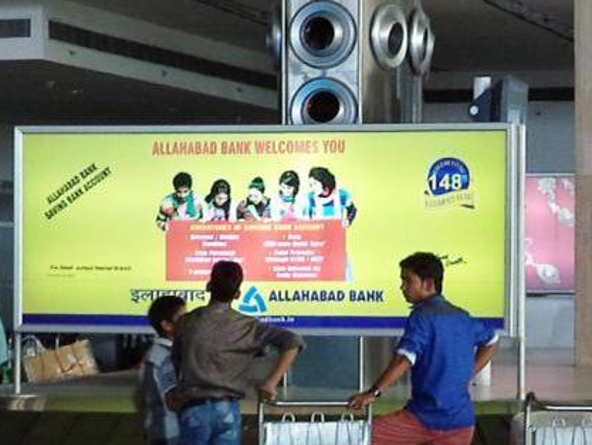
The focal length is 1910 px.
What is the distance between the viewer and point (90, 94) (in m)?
27.3

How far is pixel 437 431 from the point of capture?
9570 mm

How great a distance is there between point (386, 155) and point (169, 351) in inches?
143

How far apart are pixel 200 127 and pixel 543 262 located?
15.4 meters

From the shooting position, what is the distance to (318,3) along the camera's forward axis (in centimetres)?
1411

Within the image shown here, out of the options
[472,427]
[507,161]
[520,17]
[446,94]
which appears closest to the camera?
[472,427]

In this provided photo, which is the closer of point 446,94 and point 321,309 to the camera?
point 321,309

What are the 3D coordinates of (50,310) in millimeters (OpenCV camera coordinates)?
(-1684, 603, 13097)

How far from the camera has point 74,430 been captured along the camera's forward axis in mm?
11961

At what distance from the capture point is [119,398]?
12.9m

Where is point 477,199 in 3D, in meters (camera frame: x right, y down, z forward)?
(1.20, -0.15, 12.67)

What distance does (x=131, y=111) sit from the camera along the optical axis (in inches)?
1196

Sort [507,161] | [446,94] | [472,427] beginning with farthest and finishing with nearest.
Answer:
[446,94] → [507,161] → [472,427]

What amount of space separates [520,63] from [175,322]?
933 inches

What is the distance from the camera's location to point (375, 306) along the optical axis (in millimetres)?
12974

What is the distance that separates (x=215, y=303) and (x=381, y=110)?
205 inches

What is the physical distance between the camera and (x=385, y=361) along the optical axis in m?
14.6

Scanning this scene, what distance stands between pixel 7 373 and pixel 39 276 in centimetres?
494

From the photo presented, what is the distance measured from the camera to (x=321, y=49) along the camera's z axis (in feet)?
46.3

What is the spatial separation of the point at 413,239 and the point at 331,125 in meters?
0.94

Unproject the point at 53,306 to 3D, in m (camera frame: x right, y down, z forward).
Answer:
(-1.66, 0.57, 13.08)

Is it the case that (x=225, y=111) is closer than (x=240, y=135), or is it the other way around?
(x=240, y=135)

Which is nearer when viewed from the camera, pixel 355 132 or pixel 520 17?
pixel 355 132
